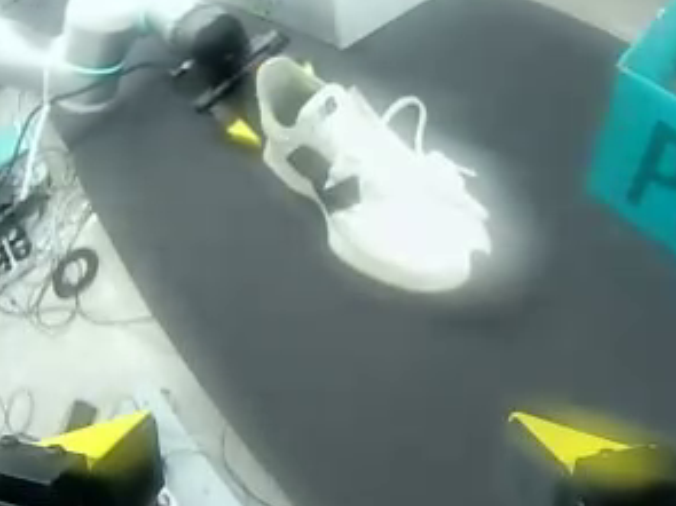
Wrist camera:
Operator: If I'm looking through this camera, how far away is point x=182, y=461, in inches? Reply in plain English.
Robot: From where the picture was taken, point x=182, y=461 is about 40.1 in away.
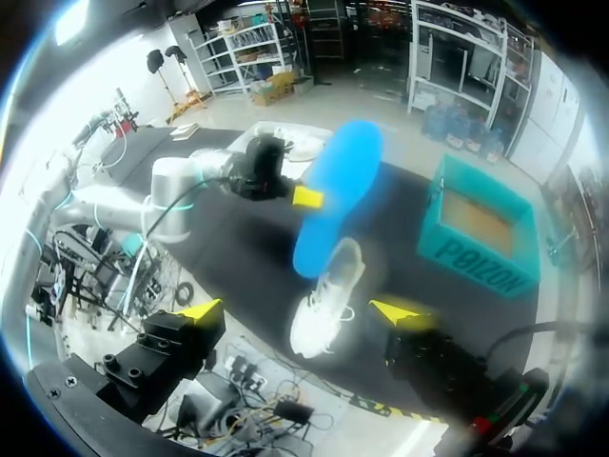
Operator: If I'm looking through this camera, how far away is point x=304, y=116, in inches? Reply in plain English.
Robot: From where the picture was taken, point x=304, y=116 is about 94.0 in away.
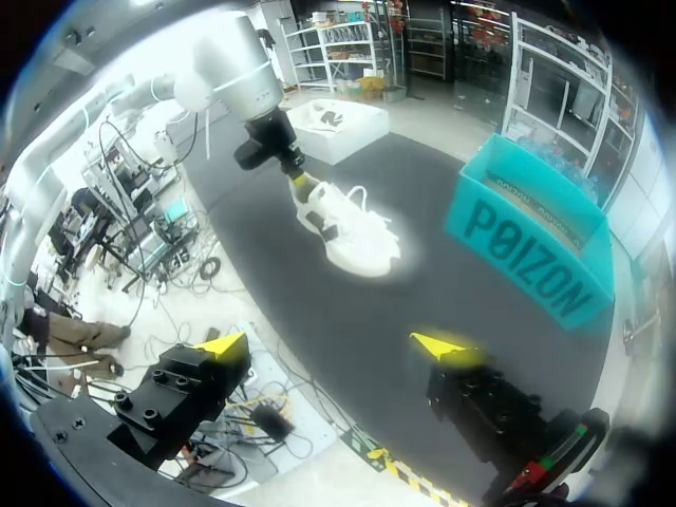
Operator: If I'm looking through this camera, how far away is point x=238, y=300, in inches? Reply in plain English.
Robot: From where the picture was taken, point x=238, y=300 is about 52.1 in away.
